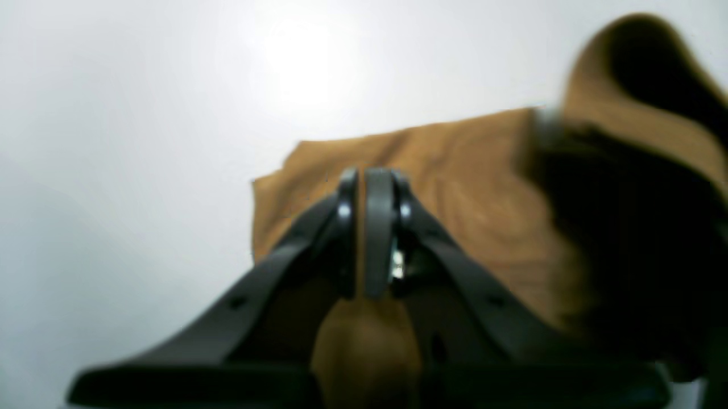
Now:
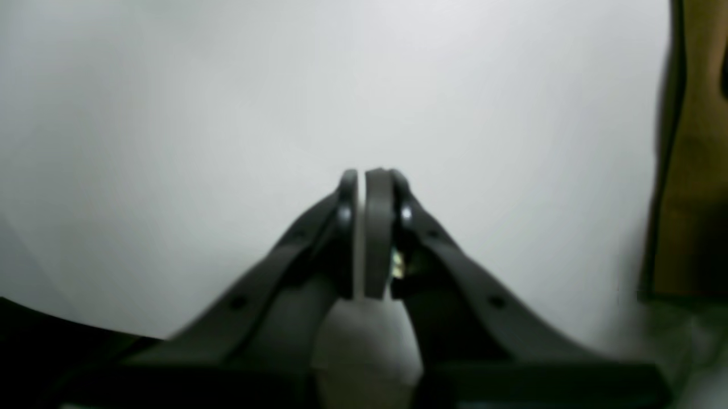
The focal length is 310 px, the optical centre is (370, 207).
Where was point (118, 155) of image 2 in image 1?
out of view
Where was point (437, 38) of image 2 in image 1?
[68, 250]
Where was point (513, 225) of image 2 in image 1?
hidden
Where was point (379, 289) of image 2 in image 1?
on the gripper
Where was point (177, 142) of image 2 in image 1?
out of view
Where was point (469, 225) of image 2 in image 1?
hidden
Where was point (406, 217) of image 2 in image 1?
on the gripper
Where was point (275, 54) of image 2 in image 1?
out of view
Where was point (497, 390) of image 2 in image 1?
on the gripper
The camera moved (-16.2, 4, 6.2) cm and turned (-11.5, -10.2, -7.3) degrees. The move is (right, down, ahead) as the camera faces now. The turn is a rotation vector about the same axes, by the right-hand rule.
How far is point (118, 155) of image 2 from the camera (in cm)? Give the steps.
In image 1: out of view, so can't triangulate
Estimated depth ≈ 16.4 cm
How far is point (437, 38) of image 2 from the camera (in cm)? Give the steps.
In image 1: (68, 250)
Lens distortion: small
Without the rotation = (68, 250) rotated by (11.5, 10.2, 7.3) degrees = (161, 156)
Parallax in x = 161 − 437 = -276 px
Pixels from centre = 161 − 370 = -209 px
Depth = (focal length × move right − pixels from centre × move ahead) ÷ parallax = (310 × (-16.2) − (-209) × 6.2) ÷ (-276) = (-5022 − (-1295.8)) ÷ (-276) = -3726.2 ÷ (-276) = 13.5 cm
